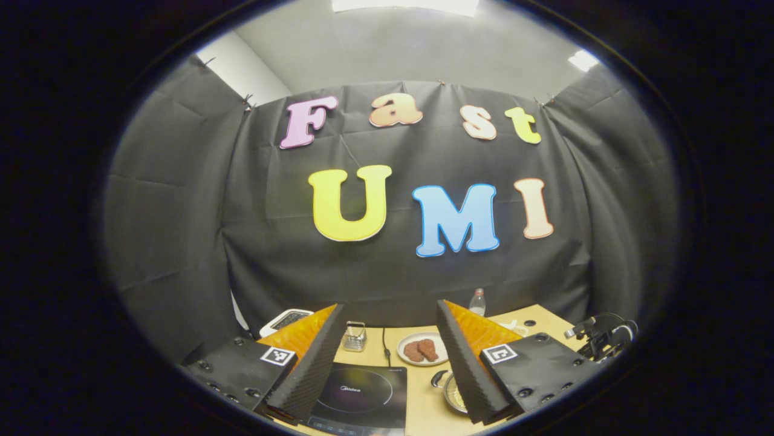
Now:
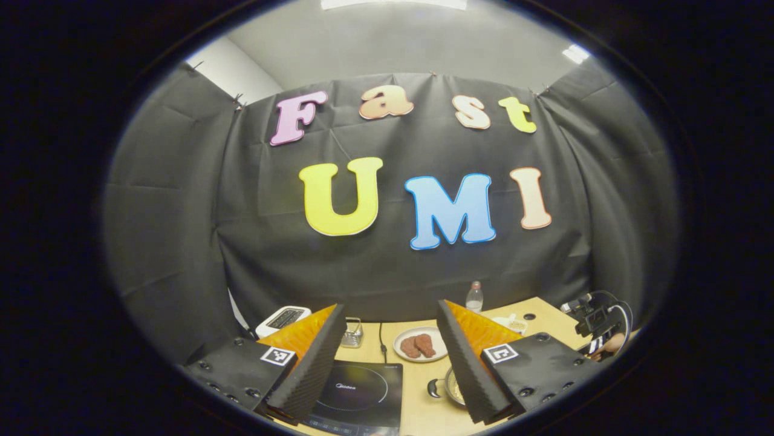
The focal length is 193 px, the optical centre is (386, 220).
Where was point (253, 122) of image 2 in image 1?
[262, 124]
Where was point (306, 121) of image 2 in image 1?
[316, 126]
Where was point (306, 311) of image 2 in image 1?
[310, 314]
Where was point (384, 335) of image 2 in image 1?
[387, 339]
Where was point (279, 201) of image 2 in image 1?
[287, 205]
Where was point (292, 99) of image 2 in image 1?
[302, 103]
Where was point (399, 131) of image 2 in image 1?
[408, 140]
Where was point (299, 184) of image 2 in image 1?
[308, 188]
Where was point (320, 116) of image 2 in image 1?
[330, 121]
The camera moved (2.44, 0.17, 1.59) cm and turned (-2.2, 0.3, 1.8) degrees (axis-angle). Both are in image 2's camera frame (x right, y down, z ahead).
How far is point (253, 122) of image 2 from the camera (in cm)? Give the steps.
Match in image 1: (262, 124)
Lens distortion: too large to triangulate
Depth ≈ 79.5 cm
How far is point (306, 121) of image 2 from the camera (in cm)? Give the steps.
Match in image 1: (316, 126)
Lens distortion: too large to triangulate
Depth ≈ 81.0 cm
